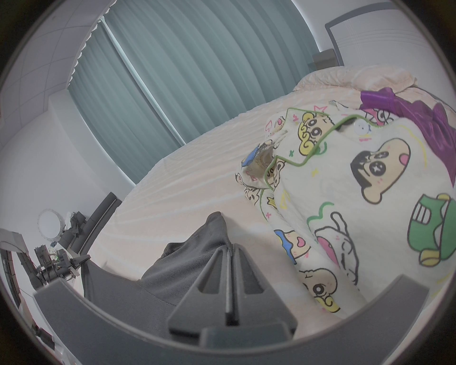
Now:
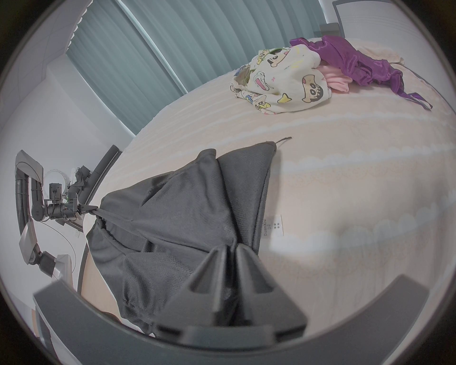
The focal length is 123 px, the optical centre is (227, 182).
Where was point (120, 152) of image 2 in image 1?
[118, 200]
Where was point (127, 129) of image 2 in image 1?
[126, 177]
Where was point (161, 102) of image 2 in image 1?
[159, 152]
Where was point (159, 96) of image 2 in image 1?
[156, 146]
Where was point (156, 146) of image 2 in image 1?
[136, 255]
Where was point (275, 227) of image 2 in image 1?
out of view
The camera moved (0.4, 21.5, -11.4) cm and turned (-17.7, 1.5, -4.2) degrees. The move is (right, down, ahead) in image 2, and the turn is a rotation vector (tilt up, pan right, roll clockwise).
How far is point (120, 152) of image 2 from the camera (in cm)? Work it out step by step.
Same point in image 1: (118, 200)
Lens distortion: too large to triangulate
Depth ~ 179.0 cm
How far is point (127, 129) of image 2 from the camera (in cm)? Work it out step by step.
Same point in image 1: (126, 177)
Lens distortion: too large to triangulate
Depth ~ 188.0 cm
